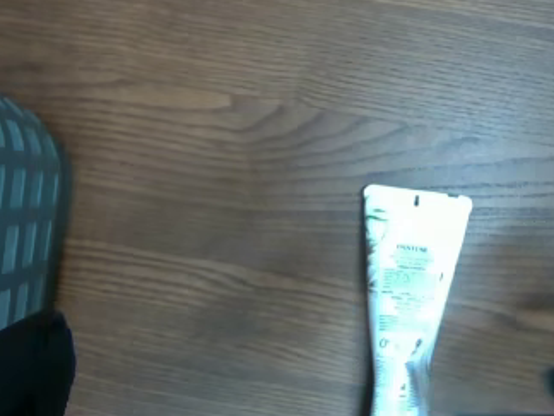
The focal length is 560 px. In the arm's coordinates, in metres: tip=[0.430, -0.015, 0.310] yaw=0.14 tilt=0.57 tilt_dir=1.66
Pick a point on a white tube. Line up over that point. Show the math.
White tube: at (414, 219)
Going straight down, the gripper lands at: (337, 239)
Gap right in the image ≈ 0.054 m
Gap up in the image ≈ 0.016 m
Image right, in the arm's axes = (cos(yaw), sin(yaw)) = (cos(0.14), sin(0.14)) = (0.990, 0.140)
Image up, in the arm's axes = (-sin(yaw), cos(yaw)) = (-0.140, 0.990)
Move = gap right × image right + gap up × image up = 0.054 × (0.990, 0.140) + 0.016 × (-0.140, 0.990) = (0.051, 0.023) m
New position = tip + move = (0.430, -0.015) + (0.051, 0.023) = (0.481, 0.008) m
Length of the move = √(0.051² + 0.023²) = 0.056 m
Already lined up (within 0.02 m)? 0.056 ≥ 0.02, so no
